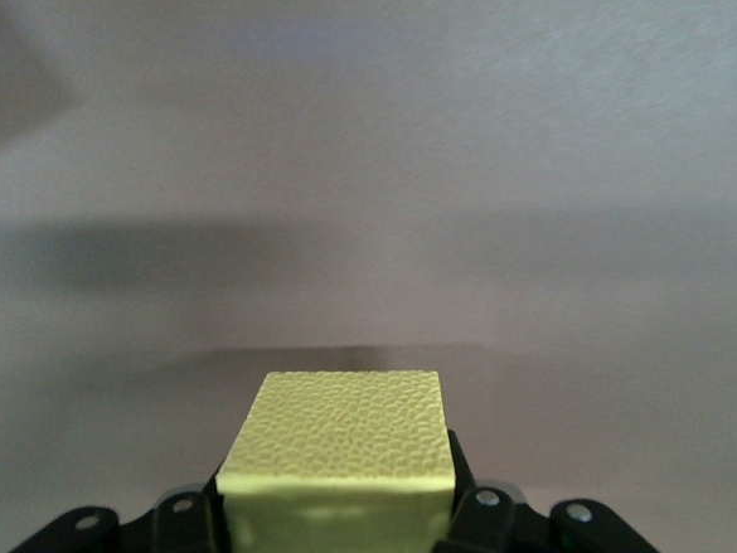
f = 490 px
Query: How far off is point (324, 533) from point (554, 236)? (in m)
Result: 0.153 m.
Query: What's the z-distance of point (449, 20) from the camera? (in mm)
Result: 189 mm.
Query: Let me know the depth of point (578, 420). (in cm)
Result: 23.1 cm.
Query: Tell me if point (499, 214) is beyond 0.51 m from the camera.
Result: No.
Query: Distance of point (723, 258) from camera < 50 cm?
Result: Yes.
